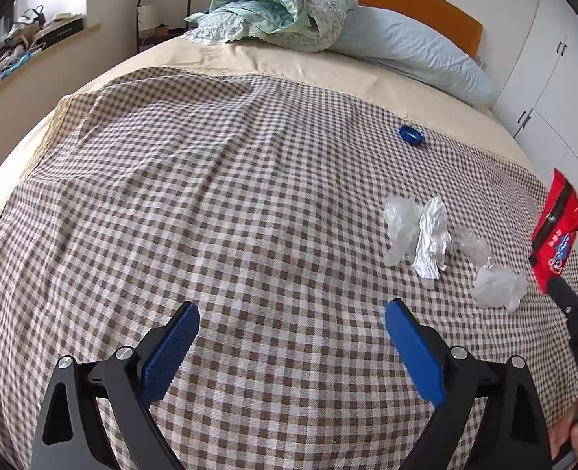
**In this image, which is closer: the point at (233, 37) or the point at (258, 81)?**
the point at (258, 81)

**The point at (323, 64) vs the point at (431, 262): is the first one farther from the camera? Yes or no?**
yes

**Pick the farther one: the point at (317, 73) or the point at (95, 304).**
the point at (317, 73)

